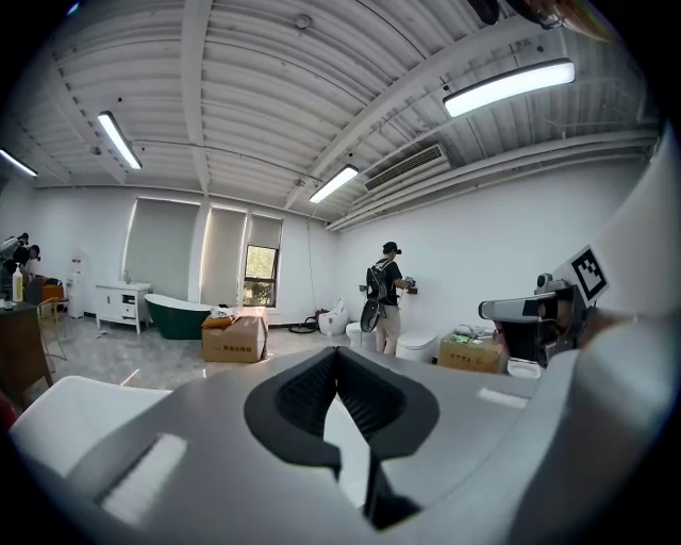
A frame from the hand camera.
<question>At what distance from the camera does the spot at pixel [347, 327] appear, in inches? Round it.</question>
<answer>It's about 99 in away.</answer>
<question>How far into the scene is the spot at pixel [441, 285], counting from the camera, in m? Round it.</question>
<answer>Its depth is about 2.15 m.</answer>
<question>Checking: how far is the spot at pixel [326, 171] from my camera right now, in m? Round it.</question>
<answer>I'd estimate 2.42 m.</answer>
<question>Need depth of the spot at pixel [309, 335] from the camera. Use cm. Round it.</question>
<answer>317 cm or so.</answer>
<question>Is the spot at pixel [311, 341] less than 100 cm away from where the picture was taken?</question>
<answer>nope</answer>
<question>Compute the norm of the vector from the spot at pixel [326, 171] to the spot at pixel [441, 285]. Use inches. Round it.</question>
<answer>About 101 in.</answer>
